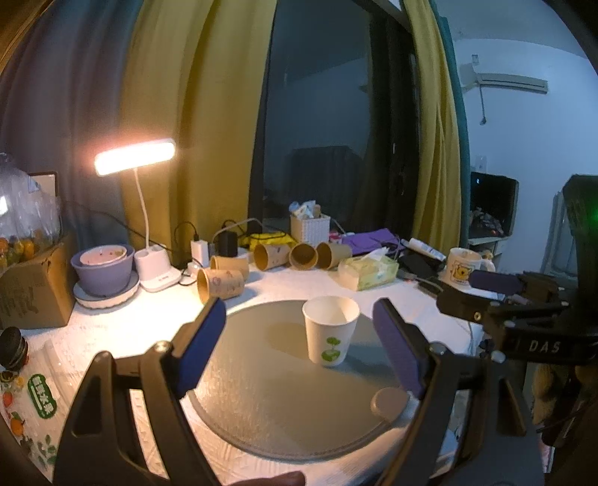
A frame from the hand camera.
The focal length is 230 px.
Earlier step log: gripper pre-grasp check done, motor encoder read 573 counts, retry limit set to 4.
[request] I'm wondering how far the surface at (116, 328) is from the round grey mat at (262, 403). Tell me briefly.
[reply] 0.292 m or so.
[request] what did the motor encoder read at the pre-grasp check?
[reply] The motor encoder read 573 counts.
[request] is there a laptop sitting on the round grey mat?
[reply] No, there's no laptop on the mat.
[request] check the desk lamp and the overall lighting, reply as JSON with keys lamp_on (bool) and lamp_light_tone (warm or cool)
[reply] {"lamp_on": true, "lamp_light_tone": "warm"}
[request] How far from the camera would you say the round grey mat at (262, 403) is? Tell me briefly.
[reply] Somewhere near 0.217 m.
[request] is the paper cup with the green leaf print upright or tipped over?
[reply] Upright
